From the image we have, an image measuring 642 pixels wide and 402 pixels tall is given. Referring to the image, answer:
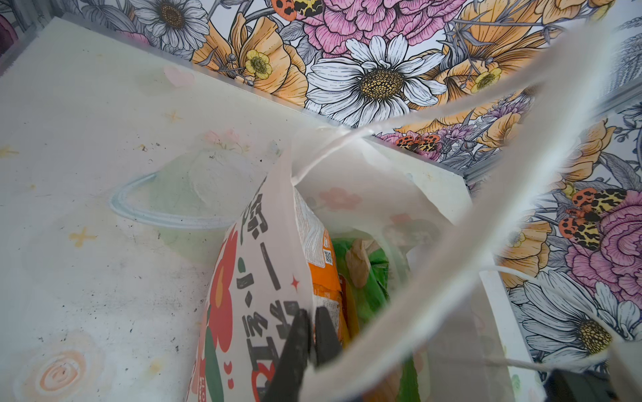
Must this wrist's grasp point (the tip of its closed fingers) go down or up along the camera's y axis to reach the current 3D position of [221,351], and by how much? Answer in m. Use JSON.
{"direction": "down", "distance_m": 0.042}

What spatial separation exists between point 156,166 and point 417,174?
662mm

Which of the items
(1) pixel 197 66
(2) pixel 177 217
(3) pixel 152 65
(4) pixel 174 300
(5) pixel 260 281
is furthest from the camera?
(1) pixel 197 66

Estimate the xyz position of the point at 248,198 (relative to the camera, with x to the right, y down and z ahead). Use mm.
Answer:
(-113, 9, 400)

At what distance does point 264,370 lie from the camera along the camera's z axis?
108 mm

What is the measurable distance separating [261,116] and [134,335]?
0.400 metres

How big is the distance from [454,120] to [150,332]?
80.1cm

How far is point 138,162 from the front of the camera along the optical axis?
1.118 ft

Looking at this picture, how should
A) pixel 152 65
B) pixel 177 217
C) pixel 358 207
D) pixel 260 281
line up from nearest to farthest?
1. pixel 260 281
2. pixel 358 207
3. pixel 177 217
4. pixel 152 65

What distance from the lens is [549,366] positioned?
612 mm

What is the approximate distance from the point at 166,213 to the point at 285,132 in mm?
280

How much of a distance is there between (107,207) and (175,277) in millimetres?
125

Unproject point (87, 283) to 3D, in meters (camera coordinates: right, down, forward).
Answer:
(-0.263, 0.098, 0.263)

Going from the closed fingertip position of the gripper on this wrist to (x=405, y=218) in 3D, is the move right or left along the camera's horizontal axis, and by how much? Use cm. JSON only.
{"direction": "right", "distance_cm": 8.8}

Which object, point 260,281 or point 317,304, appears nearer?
point 317,304

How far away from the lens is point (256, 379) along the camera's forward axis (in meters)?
0.111

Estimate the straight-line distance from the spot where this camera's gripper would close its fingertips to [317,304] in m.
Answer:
0.011

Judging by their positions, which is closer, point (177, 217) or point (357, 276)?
point (357, 276)

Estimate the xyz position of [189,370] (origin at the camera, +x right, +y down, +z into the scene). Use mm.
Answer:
(-149, 200, 273)

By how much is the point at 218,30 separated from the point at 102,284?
43.7 centimetres

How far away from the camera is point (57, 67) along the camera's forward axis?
34.3 centimetres

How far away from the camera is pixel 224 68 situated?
1.653ft

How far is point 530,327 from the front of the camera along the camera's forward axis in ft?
2.167

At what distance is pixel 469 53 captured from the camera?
488 mm

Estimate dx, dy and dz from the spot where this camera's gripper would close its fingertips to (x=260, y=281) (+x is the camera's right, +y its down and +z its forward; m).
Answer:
(-0.027, -0.008, 0.025)

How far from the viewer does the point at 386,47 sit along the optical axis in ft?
1.549
